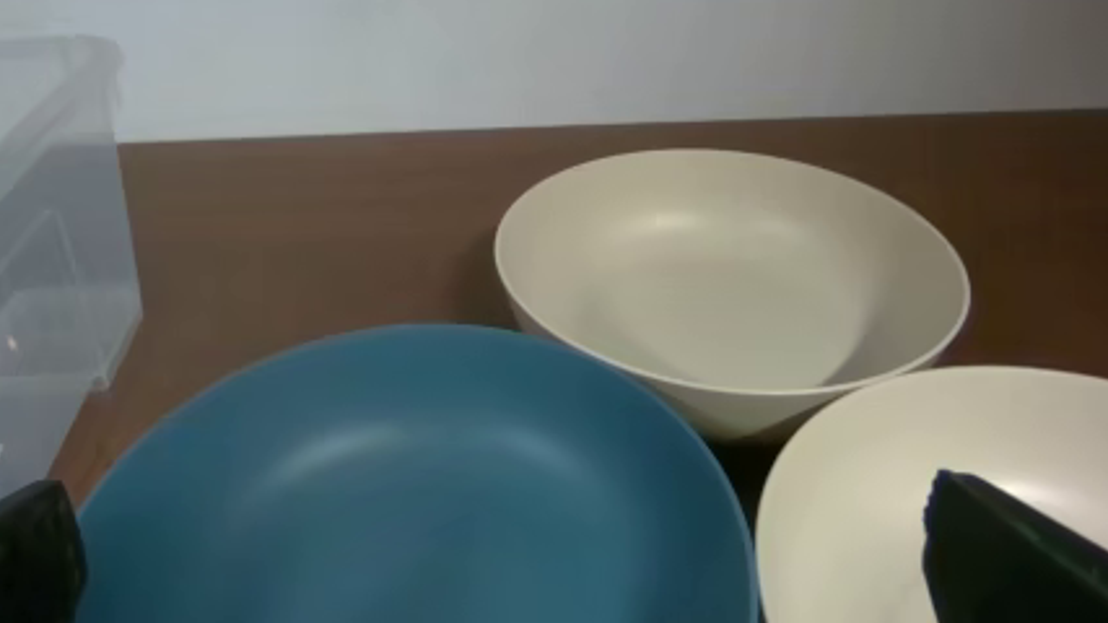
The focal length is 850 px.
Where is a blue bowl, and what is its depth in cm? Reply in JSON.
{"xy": [424, 510], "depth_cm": 31.1}
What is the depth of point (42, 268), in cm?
33.0
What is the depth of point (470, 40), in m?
0.595
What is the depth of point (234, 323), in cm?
41.7
